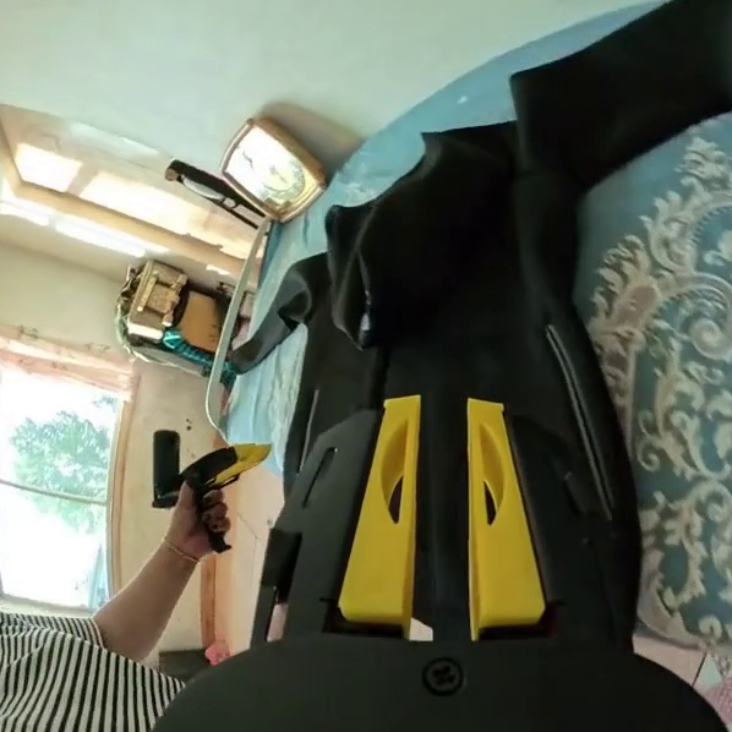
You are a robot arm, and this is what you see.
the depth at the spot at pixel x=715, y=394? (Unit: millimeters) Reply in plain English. The depth of the spot at pixel x=715, y=394 is 152 mm.
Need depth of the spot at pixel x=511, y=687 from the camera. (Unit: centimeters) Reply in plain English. The z-distance from the camera to the spot at pixel x=511, y=687 is 3.3 cm.
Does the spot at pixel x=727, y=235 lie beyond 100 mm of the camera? Yes.
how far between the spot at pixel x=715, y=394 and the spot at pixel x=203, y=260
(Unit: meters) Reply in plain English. A straight line from the spot at pixel x=715, y=394 to the spot at pixel x=203, y=260 would be 2.288 m long.
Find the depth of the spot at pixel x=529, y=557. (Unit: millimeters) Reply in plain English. In this image, the depth of the spot at pixel x=529, y=557 is roughly 59 mm.
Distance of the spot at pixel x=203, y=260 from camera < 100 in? Yes.
